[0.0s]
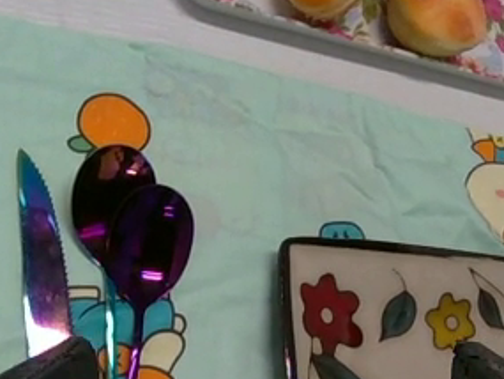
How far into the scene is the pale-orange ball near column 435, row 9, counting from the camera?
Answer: 42.4 centimetres
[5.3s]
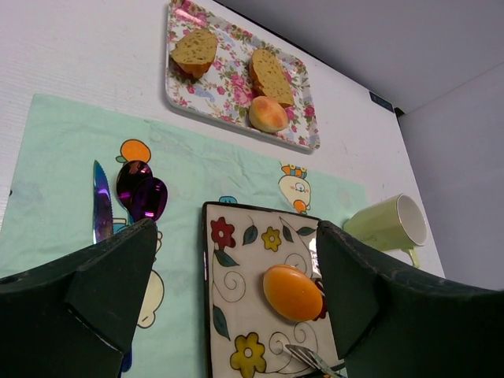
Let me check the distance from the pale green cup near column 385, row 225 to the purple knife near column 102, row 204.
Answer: 38.7 centimetres
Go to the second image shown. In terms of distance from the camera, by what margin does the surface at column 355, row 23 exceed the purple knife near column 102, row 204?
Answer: 32.4 centimetres
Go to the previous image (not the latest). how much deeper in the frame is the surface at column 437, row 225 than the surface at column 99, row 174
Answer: 9.8 centimetres
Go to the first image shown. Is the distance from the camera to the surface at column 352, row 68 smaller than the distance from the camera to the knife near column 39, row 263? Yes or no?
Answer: no
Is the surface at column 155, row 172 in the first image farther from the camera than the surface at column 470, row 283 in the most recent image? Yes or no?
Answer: no
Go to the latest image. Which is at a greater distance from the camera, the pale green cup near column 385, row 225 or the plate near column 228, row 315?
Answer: the pale green cup
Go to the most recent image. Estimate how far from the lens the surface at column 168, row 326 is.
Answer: 31.8 centimetres
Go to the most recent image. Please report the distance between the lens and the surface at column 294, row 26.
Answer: 65.7 centimetres
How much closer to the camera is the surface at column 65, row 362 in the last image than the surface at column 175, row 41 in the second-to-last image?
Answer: 31.1 centimetres
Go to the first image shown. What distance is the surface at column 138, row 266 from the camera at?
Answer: 31.1 centimetres
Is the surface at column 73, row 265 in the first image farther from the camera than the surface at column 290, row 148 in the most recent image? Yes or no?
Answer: no
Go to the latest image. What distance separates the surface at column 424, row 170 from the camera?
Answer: 83.6 centimetres
